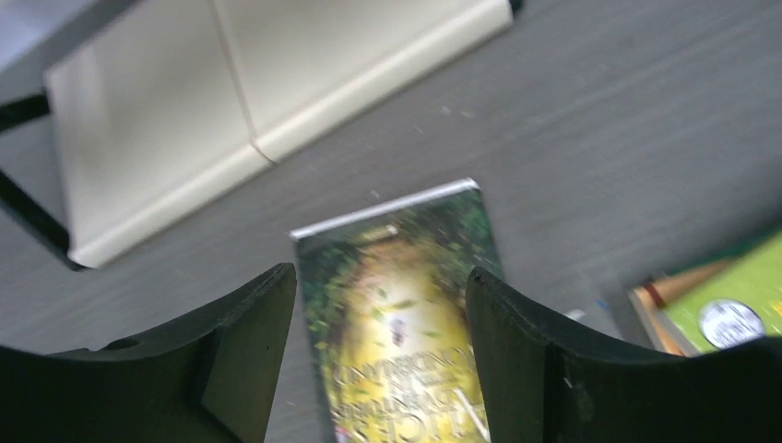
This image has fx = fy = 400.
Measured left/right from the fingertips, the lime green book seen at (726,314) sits 0.157 m to the right.
